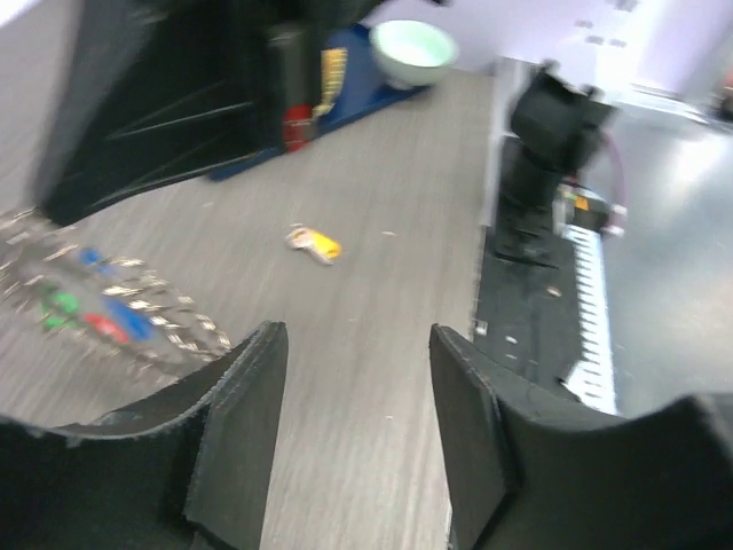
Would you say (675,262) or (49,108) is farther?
(49,108)

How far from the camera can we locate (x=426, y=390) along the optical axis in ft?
1.234

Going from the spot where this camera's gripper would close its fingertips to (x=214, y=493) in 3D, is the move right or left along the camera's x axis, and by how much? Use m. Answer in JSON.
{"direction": "left", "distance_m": 0.024}

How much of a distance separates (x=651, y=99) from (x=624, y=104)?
0.042 m

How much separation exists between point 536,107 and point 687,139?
37.1 cm

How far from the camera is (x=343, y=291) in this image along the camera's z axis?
1.393ft

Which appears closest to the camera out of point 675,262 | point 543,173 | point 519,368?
point 519,368

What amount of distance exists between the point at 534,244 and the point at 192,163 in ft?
1.267

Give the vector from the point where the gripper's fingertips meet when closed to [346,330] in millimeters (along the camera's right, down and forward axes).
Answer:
(-15, 29, 252)

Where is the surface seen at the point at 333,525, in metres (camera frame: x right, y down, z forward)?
(-0.024, 0.173, 0.312)

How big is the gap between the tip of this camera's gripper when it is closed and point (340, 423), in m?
0.226

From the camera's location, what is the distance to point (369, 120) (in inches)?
22.81

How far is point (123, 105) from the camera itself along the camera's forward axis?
0.137m

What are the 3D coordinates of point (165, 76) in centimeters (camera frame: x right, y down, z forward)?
(-6.3, -6.3, 14.0)

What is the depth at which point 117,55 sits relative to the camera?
12.8 cm

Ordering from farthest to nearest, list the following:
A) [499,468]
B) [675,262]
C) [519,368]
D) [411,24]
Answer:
[411,24]
[675,262]
[519,368]
[499,468]

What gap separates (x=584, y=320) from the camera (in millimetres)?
429

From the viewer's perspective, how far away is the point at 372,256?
1.485 feet

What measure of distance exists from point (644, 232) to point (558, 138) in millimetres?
197

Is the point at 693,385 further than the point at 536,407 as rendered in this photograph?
Yes

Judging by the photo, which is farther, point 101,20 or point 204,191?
point 204,191

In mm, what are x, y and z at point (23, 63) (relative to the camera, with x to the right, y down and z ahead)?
(-446, -277, 577)

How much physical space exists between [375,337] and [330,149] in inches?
10.03

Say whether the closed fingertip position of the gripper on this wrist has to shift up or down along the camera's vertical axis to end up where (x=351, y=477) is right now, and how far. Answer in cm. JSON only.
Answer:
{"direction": "down", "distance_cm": 12.9}

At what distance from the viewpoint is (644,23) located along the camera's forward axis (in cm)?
34.3

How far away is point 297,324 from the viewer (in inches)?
15.74

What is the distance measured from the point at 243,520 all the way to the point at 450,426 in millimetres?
55
